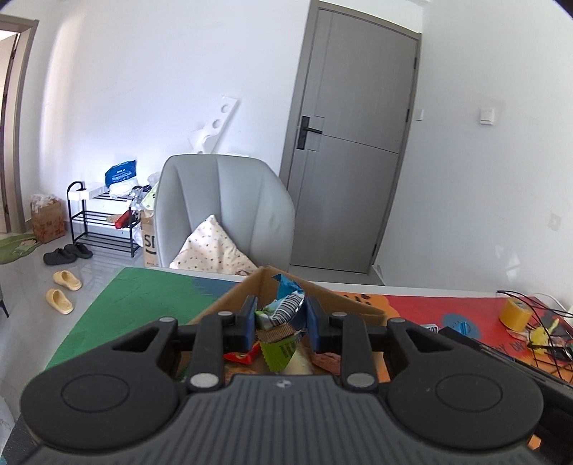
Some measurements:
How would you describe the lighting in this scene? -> The scene is brightly and fairly evenly lit.
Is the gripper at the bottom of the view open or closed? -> The gripper appears to be open, with a gap between its two fingers.
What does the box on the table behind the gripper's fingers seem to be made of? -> The box seems to be made of brown cardboard.
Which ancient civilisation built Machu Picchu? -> Machu Picchu was built by the Inca civilisation.
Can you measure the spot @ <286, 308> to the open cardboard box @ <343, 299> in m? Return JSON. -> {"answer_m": 0.16}
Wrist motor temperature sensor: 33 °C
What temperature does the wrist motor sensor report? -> The wrist motor sensor reports a temperature of 33 °C.
